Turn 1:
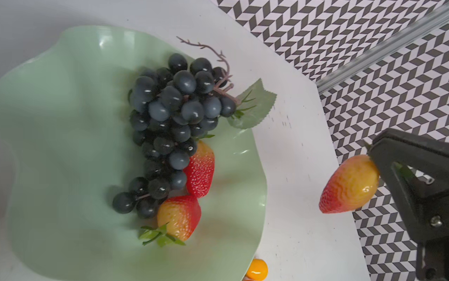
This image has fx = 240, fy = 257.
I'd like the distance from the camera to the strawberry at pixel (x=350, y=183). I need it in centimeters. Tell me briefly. I'd say 16.6 cm.
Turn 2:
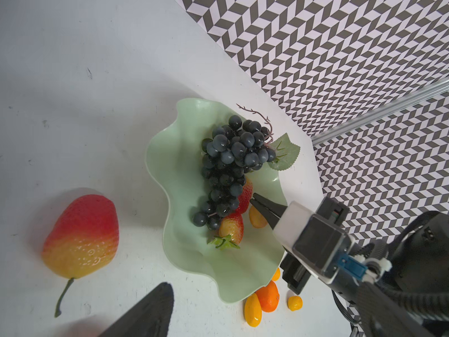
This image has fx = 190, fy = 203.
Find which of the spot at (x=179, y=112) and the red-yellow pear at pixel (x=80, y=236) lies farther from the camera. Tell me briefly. The spot at (x=179, y=112) is the more distant one.
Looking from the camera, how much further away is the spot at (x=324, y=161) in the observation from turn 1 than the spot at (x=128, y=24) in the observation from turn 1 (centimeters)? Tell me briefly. It's 30.7 cm farther away.
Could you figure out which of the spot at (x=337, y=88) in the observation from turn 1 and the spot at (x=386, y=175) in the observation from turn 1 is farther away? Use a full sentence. The spot at (x=337, y=88) in the observation from turn 1 is further away.
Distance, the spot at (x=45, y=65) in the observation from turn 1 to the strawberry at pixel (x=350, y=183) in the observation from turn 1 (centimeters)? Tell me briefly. Estimated: 22.3 cm.
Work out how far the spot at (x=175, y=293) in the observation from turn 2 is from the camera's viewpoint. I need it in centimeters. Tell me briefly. Its depth is about 20.4 cm.
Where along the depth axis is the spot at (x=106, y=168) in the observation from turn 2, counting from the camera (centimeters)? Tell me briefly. 19.2 cm or so.
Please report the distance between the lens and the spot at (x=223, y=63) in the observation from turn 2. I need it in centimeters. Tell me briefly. 42.0 cm from the camera.
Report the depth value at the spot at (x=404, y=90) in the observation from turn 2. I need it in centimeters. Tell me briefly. About 58.1 cm.
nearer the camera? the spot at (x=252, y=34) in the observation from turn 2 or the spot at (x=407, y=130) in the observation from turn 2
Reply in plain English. The spot at (x=252, y=34) in the observation from turn 2, it seems.
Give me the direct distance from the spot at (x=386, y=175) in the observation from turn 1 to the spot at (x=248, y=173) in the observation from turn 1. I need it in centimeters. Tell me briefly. Somewhere around 14.2 cm.
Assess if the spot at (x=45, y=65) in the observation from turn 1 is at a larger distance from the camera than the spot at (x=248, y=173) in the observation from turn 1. No
